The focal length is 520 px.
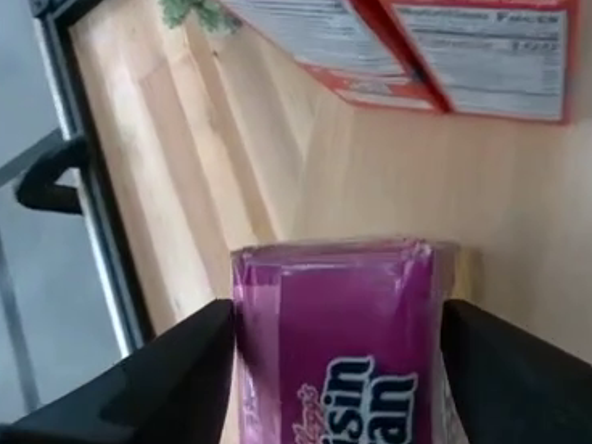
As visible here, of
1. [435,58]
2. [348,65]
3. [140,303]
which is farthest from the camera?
[140,303]

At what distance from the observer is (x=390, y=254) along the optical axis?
9.3 centimetres

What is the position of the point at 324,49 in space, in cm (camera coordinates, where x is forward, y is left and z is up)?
(15.5, -0.8, 5.1)

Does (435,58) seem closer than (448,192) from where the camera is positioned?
Yes

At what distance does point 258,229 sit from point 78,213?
0.809ft

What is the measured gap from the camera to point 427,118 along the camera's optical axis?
21.6cm

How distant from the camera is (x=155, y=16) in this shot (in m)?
0.48

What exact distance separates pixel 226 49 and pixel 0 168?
6.020 ft

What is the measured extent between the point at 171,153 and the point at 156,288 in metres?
0.12

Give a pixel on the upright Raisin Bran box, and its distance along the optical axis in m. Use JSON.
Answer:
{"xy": [343, 383], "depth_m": 0.092}

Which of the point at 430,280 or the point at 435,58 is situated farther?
the point at 435,58

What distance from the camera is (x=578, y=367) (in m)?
0.07

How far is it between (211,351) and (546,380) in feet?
0.16

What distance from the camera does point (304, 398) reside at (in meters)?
0.10

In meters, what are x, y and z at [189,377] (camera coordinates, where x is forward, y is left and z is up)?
(0.071, 0.015, -0.021)

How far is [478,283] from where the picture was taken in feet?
0.67

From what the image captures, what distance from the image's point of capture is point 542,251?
7.63 inches

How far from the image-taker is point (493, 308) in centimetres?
20.0
